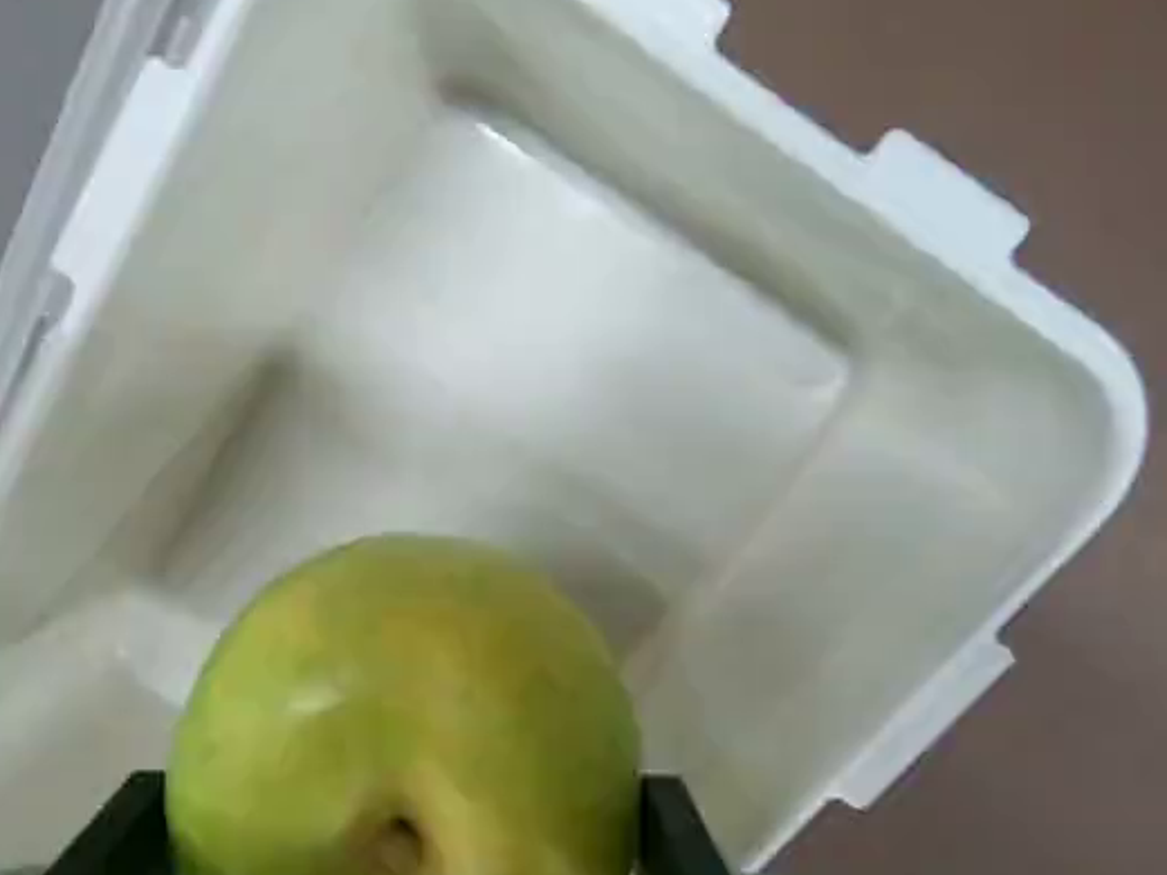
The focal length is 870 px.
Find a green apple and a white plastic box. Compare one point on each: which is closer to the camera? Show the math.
Green apple: at (400, 775), depth ≈ 11.9 cm
White plastic box: at (990, 413), depth ≈ 15.3 cm
Depths: 11.9 < 15.3
Closer to the camera: green apple
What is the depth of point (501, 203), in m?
0.21
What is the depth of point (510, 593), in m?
0.13
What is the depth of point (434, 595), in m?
0.13
